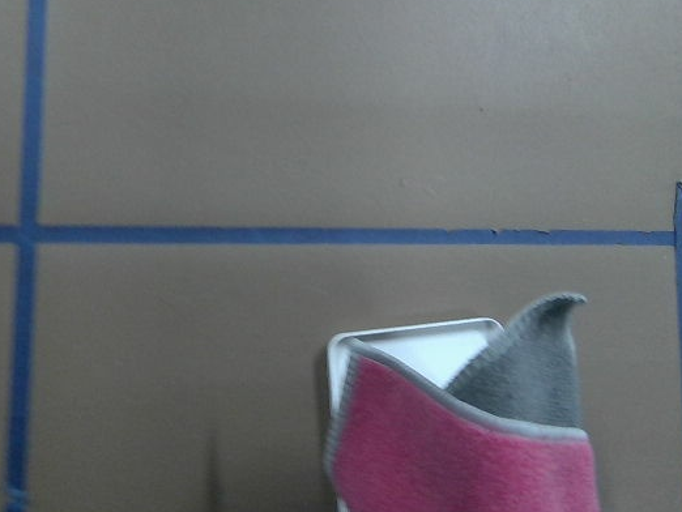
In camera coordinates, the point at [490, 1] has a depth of 0.35 m.
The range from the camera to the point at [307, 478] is 0.31 m.
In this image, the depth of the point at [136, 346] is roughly 0.30 m.
